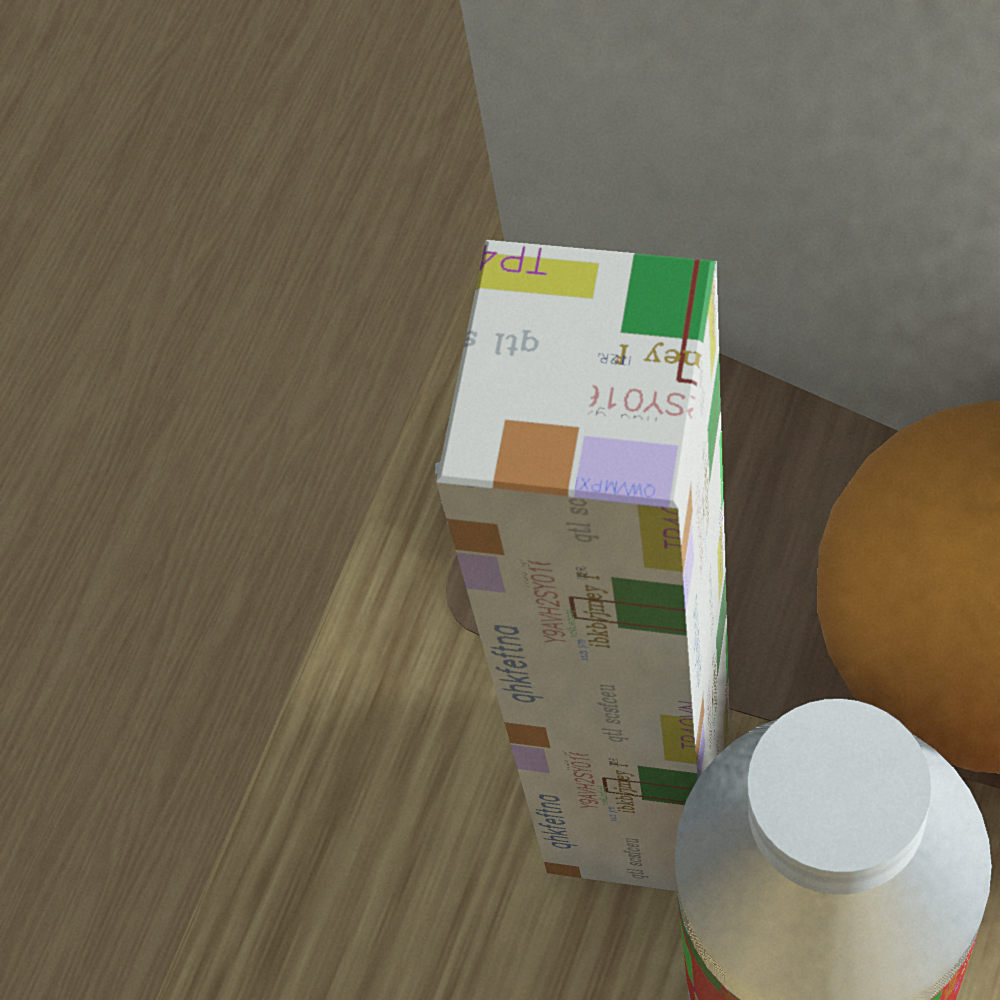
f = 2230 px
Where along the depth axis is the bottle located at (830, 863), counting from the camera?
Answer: The bottle located at (830, 863) sits about 362 mm away.
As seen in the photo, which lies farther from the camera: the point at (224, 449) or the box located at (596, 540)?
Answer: Farther: the point at (224, 449)
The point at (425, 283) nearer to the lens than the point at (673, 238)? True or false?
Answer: false
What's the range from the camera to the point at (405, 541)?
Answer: The point at (405, 541) sits about 545 mm away.
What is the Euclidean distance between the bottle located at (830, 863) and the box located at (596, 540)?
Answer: They're about 70 mm apart.
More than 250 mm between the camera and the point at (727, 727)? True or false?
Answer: true
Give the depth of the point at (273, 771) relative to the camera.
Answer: I'd say 522 mm.
